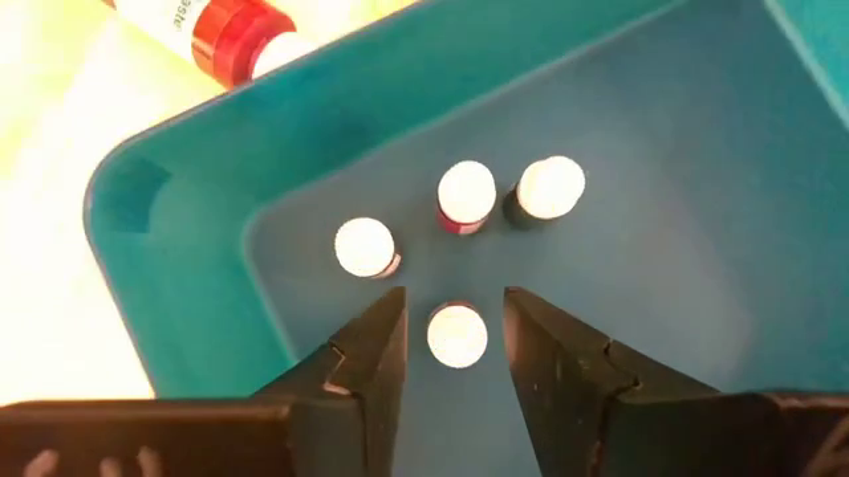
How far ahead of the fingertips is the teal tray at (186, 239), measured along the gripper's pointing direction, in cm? Approx. 2.9 cm
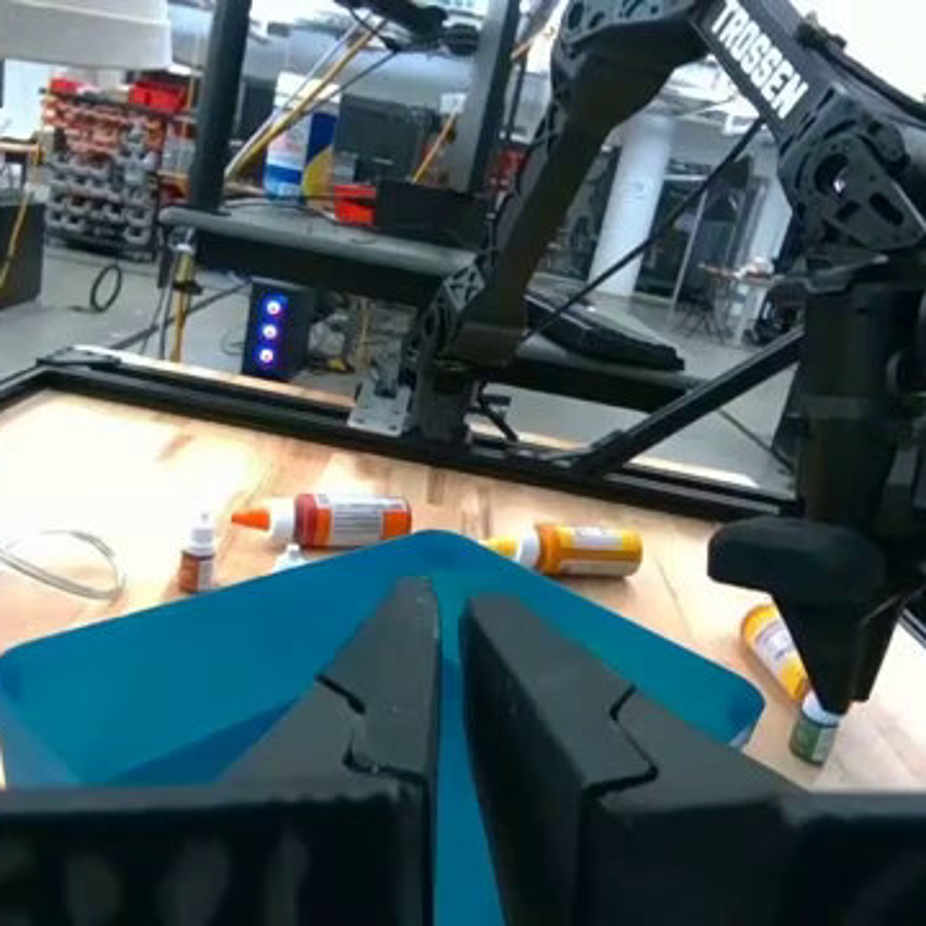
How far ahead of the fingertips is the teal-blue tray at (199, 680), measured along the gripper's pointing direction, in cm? Approx. 20.5 cm
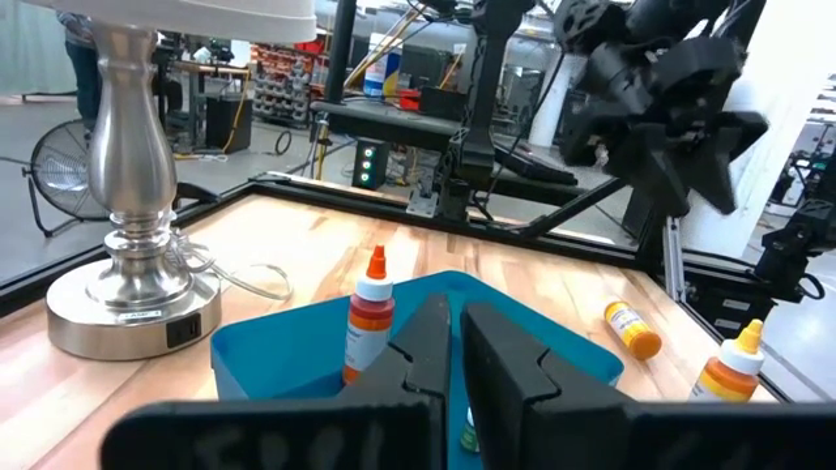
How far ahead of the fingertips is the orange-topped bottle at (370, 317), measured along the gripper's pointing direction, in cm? Approx. 19.0 cm
